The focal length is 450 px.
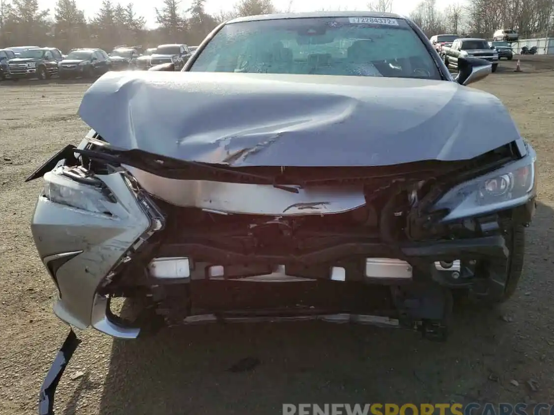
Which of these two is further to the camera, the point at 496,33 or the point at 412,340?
the point at 496,33

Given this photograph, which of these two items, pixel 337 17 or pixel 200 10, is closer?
pixel 337 17

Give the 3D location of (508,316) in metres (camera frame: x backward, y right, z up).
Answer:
(-2.45, 1.27, -0.60)

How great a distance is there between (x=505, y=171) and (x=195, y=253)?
120 cm

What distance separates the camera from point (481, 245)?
161 centimetres

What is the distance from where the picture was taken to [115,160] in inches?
68.7

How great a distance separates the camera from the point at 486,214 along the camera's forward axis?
5.35 feet

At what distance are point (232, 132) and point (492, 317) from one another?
5.81 ft

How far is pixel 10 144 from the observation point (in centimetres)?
746

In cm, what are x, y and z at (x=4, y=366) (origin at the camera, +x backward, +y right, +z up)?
(-221, -130, -76)

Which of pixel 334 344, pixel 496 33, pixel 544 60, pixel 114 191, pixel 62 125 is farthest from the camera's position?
pixel 496 33

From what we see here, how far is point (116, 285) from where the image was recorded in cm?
177

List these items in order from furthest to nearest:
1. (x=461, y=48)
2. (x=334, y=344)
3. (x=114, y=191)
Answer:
(x=461, y=48) > (x=334, y=344) > (x=114, y=191)

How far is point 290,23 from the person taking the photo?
336 cm

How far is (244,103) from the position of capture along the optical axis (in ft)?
6.13

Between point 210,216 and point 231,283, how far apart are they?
29 cm

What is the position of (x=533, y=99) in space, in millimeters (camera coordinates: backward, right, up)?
(-11594, 6709, 2815)

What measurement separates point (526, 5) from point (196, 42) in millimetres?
47115

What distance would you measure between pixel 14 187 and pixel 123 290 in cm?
393

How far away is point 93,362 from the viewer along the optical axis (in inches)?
87.0

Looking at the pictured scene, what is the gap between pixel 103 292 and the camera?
1766 mm

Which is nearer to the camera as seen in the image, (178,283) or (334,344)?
(178,283)

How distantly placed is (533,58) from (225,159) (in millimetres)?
39706
